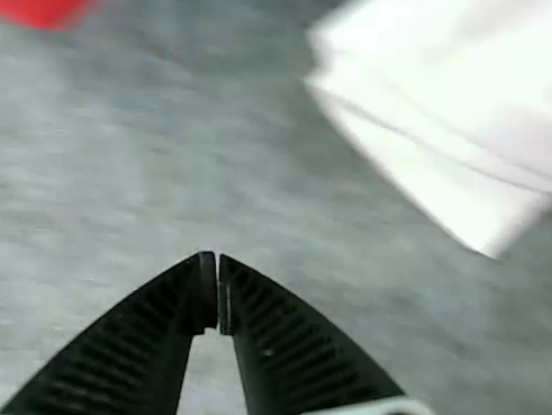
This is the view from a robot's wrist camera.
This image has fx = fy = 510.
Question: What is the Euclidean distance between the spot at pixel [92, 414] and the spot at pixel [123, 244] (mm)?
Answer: 90mm

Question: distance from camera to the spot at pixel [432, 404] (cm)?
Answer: 18.5cm

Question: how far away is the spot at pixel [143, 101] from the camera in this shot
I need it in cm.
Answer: 14.9cm

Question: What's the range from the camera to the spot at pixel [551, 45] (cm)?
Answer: 14.5cm

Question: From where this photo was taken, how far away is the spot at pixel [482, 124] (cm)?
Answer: 15.2cm

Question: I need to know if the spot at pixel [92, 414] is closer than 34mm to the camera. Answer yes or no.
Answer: no

